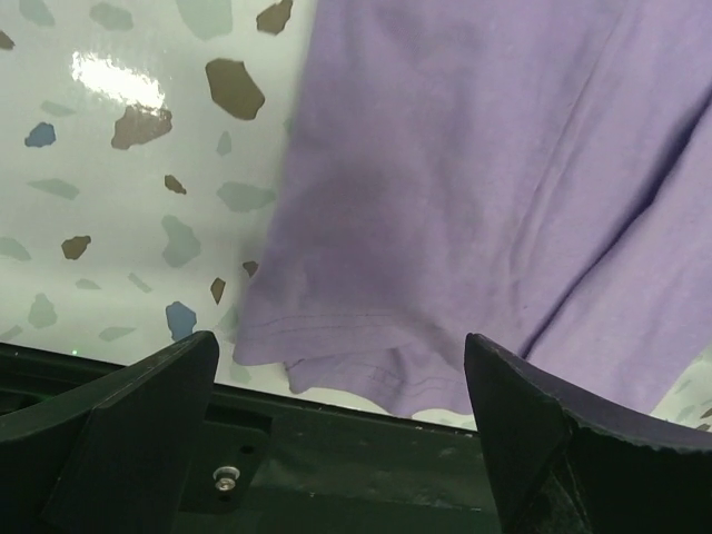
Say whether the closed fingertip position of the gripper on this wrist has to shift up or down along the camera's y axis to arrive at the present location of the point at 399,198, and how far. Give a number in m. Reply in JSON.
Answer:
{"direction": "up", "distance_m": 0.053}

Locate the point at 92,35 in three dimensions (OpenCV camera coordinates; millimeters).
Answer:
(-82, -71, 130)

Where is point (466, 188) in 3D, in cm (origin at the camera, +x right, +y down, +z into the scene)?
(4.2, -3.4, 17.8)

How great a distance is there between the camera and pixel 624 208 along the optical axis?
19.7cm

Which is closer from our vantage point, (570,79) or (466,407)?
(570,79)

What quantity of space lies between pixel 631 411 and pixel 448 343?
0.442 ft

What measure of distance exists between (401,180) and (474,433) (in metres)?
0.168

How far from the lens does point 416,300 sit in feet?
0.665

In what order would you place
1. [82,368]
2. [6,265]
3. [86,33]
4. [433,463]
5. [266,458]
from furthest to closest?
[433,463], [266,458], [82,368], [6,265], [86,33]

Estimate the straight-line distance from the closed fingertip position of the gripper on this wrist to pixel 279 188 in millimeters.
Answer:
62

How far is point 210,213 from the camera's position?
164 mm

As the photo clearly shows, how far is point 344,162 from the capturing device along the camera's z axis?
164 mm

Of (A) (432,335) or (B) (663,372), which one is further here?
(B) (663,372)

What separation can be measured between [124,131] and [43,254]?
0.059m

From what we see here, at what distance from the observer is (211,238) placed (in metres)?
0.169

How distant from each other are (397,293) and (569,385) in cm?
10.6

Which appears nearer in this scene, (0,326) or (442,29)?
(442,29)

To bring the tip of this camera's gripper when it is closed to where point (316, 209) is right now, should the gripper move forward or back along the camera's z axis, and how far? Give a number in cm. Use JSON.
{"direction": "forward", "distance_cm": 2.3}

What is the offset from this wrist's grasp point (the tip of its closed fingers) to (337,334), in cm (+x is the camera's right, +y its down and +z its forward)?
(-0.4, 0.5, 5.5)

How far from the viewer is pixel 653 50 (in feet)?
0.532

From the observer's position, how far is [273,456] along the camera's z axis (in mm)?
232

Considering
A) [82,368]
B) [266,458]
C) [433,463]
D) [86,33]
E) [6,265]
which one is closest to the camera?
[86,33]

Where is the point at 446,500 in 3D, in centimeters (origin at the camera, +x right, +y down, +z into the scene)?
(5.5, 15.0, 28.1)

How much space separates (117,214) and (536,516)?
161 mm

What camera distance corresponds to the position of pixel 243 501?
0.243 metres

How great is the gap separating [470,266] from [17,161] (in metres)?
0.177

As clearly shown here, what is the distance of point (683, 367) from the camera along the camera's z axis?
245mm
